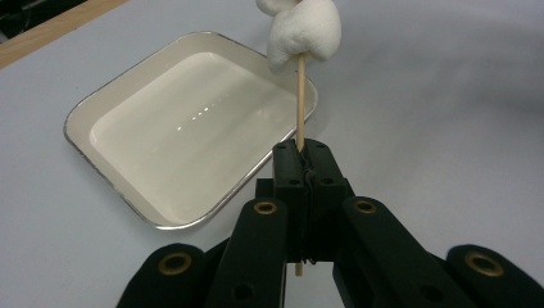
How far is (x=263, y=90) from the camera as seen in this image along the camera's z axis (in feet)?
0.770

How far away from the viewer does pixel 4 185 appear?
20.4cm

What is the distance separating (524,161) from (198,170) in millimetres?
221

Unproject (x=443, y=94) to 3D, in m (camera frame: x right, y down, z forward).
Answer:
(0.137, -0.048, 0.221)

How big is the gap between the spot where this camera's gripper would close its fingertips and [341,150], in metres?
0.094

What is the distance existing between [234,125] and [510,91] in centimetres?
21.9

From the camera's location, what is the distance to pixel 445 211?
0.170 m

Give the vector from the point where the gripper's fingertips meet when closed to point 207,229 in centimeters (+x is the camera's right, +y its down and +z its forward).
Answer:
(-5.0, 3.9, 6.0)

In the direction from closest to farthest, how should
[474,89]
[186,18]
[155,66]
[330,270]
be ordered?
[330,270], [474,89], [155,66], [186,18]

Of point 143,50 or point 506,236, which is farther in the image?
point 143,50

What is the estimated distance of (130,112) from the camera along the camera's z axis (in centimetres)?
23.2

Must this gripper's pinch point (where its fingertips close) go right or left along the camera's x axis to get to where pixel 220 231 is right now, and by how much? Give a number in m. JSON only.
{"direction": "left", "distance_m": 0.042}

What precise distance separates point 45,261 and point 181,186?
9.1 cm

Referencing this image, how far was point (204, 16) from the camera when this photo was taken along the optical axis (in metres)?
0.309

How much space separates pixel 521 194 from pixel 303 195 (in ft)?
0.570

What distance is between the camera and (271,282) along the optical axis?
50 mm

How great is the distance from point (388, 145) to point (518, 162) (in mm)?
84

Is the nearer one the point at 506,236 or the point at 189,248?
the point at 189,248

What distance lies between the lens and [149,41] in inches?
11.42

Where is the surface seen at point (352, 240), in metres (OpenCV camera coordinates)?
(0.019, 0.021, 0.067)

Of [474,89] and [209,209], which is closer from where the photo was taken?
[209,209]

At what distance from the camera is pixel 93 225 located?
0.593 ft

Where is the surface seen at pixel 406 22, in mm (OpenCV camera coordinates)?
(134, -132, 276)

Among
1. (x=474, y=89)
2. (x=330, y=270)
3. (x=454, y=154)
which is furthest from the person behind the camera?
(x=474, y=89)

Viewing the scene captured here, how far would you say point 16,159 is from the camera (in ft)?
0.711

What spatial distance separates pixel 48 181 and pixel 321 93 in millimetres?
219

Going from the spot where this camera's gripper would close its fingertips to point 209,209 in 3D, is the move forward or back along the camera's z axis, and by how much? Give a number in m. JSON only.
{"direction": "forward", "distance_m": 0.053}
